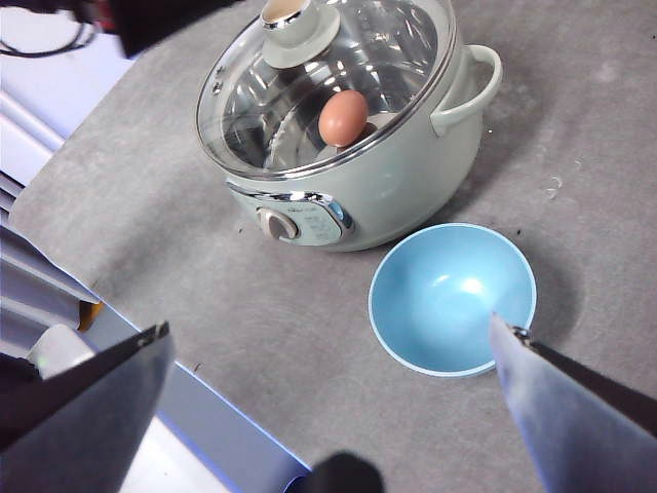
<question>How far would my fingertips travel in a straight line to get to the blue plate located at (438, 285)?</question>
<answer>26.5 centimeters.</answer>
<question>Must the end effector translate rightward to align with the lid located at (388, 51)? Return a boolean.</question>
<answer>True</answer>
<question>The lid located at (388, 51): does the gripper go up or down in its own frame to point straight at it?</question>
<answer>Up.</answer>
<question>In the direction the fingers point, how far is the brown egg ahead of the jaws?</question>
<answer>32.8 centimeters.</answer>
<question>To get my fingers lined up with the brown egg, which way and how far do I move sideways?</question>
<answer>Right: 0.7 centimeters.</answer>
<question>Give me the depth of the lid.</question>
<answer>43.7 centimeters.</answer>
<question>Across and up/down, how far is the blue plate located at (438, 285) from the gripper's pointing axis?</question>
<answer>Right: 8.6 centimeters, down: 9.8 centimeters.</answer>
